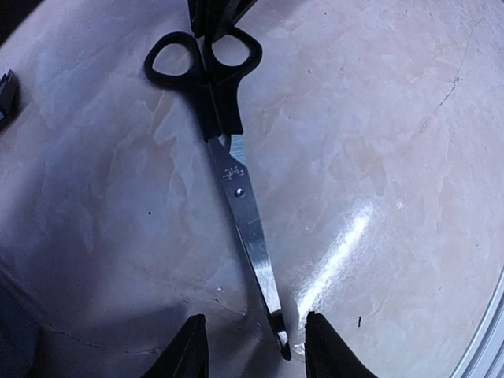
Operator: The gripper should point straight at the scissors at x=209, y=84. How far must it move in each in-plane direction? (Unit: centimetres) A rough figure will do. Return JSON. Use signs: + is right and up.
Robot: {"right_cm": -2, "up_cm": 8}
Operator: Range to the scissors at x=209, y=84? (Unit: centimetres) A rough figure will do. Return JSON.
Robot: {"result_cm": 12}
